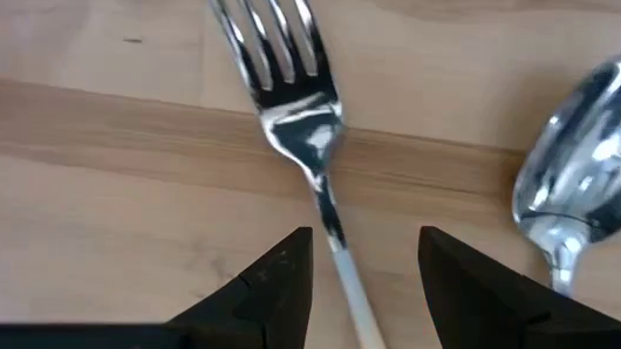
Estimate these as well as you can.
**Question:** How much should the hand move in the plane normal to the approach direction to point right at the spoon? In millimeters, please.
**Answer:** 71 right, then 18 up

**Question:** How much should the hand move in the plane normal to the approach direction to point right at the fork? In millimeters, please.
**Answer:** 22 left, then 37 up

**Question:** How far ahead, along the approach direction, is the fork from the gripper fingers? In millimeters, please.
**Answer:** 27

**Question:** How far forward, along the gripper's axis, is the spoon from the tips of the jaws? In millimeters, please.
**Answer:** 12

